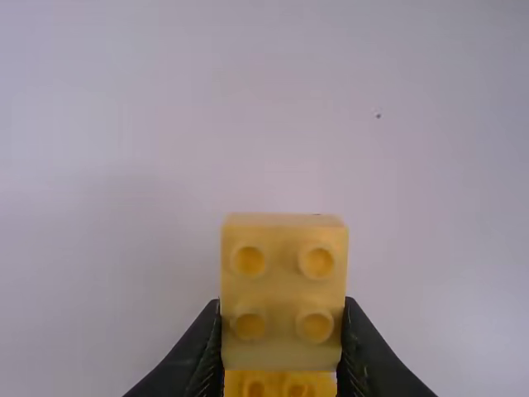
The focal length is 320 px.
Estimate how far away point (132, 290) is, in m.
0.15
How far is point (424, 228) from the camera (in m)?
0.17
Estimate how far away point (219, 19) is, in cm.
17.4
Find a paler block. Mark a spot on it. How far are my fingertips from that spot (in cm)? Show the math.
Where the fingertips would meet: at (273, 318), depth: about 9.5 cm
Paler block: at (283, 270), depth: about 7.8 cm
Ahead = object depth - fingertip depth = 7.8 - 9.5 = -1.7 cm
Right of the fingertips: about 0.3 cm
Down from the fingertips: about -1.8 cm
Straight-line distance = sqrt(ahead^2 + right^2 + down^2) = sqrt((-1.7)^2 + 0.3^2 + (-1.8)^2) = 2.5 cm
